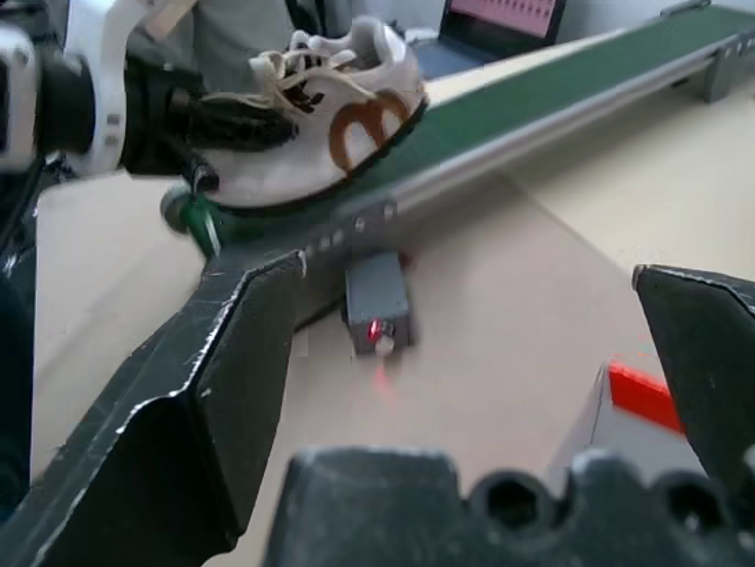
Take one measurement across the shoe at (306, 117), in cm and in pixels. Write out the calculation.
Real size ≈ 8.8 cm
Opposite edges: (267, 52), (346, 181)
Apparent size = sqrt((346 - 267)^2 + (181 - 52)^2) = 151 px
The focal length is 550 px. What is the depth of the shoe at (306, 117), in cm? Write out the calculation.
Depth = focal length * real size / apparent size = 550 * 8.8 / 151 = 32.1 cm
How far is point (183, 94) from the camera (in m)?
0.28
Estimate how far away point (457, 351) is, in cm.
34.6
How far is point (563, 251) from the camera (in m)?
0.42
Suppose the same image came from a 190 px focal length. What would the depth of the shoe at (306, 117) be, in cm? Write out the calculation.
Depth = focal length * real size / apparent size = 190 * 8.8 / 151 = 11.1 cm
